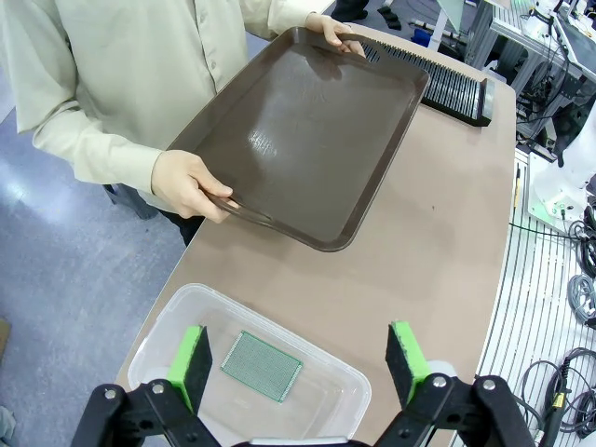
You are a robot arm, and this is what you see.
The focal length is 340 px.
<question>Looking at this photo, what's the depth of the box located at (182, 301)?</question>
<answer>Around 0.488 m</answer>
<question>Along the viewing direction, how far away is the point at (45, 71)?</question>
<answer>Around 0.352 m</answer>
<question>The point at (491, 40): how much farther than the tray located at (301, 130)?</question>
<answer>Around 0.865 m</answer>
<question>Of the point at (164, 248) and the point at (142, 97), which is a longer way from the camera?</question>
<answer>The point at (164, 248)</answer>
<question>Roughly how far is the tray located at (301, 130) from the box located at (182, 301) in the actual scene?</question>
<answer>Around 0.323 m</answer>
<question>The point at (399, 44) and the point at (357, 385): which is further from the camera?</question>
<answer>The point at (399, 44)</answer>
